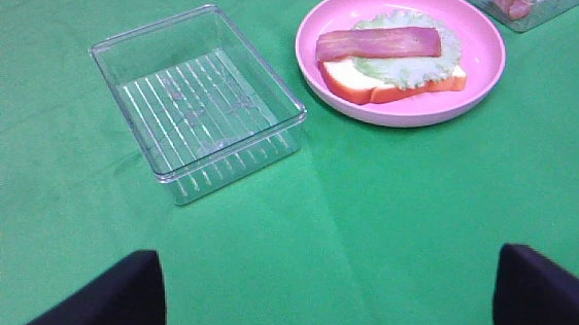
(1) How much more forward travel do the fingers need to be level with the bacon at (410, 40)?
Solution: About 41.7 centimeters.
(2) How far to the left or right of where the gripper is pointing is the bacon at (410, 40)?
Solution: 9.0 centimeters right.
